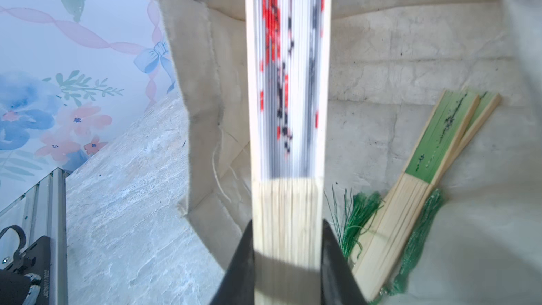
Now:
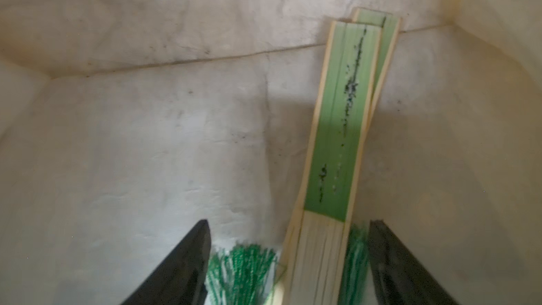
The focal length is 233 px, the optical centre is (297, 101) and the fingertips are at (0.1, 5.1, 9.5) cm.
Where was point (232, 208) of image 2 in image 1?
[359, 176]
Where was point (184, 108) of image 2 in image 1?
[347, 120]
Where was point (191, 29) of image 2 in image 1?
[360, 86]
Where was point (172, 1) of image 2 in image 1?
[355, 72]
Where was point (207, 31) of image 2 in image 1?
[368, 88]
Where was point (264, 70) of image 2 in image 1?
[396, 112]
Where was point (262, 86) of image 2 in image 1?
[393, 119]
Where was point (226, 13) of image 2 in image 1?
[381, 81]
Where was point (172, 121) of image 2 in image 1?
[339, 125]
